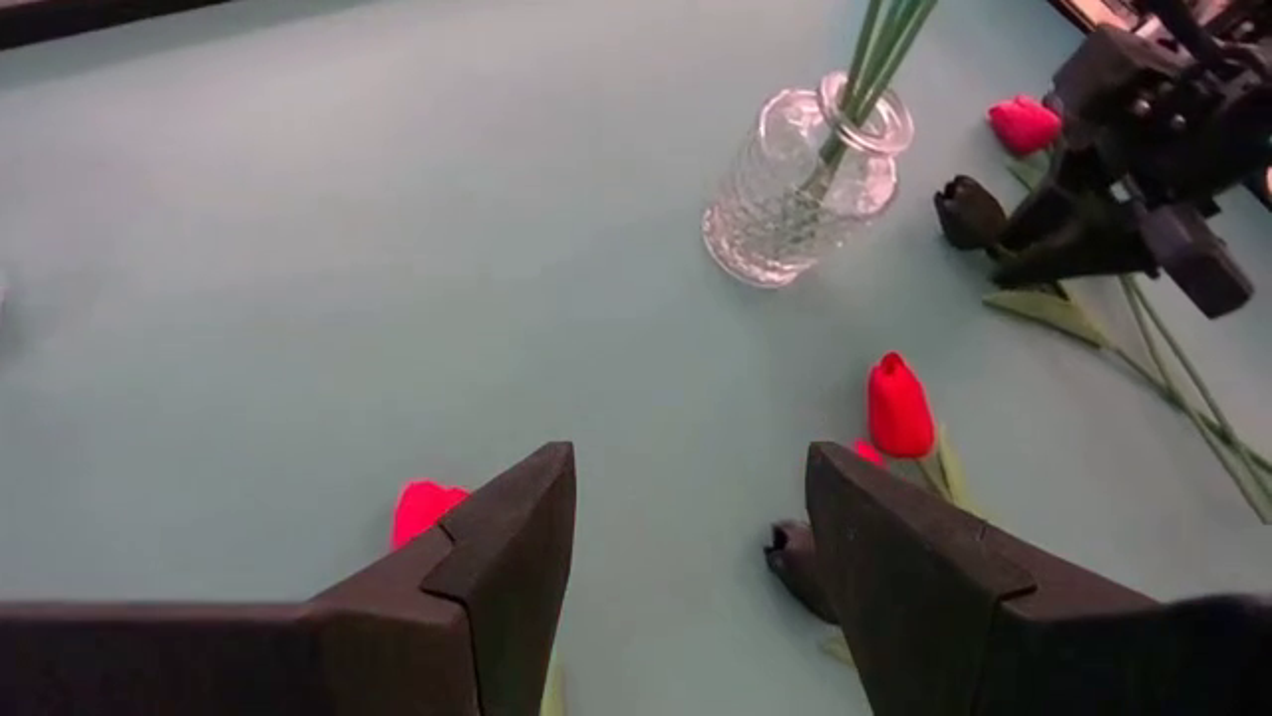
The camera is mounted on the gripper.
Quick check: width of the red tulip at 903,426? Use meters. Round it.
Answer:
about 0.03 meters
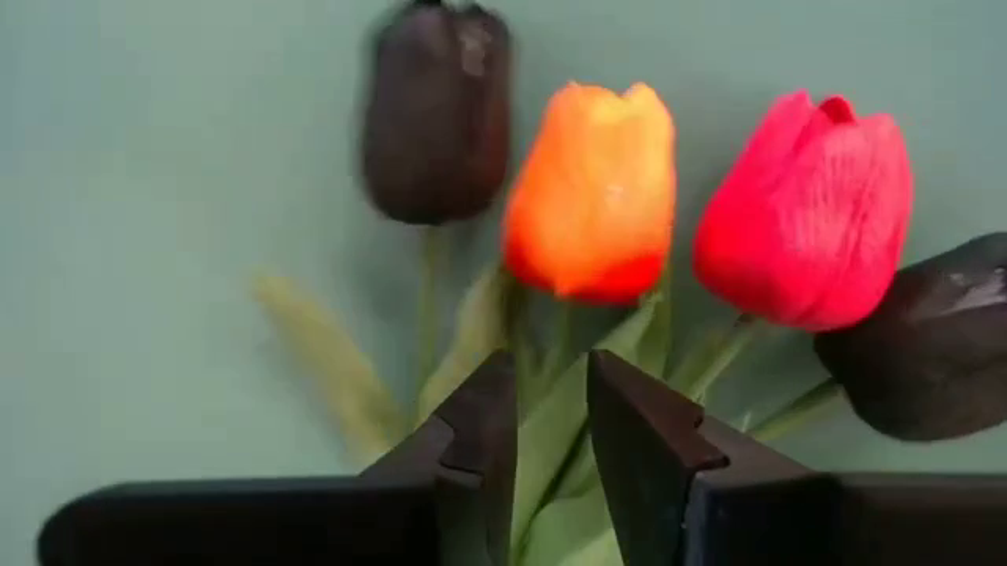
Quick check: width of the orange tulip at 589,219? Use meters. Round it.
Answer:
about 0.03 meters
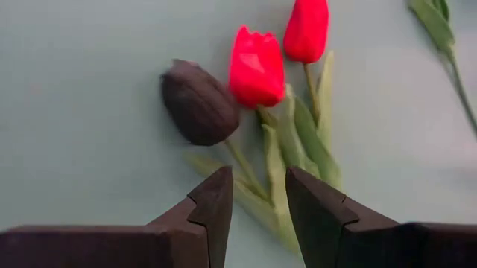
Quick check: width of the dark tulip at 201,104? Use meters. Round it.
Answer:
about 0.03 meters
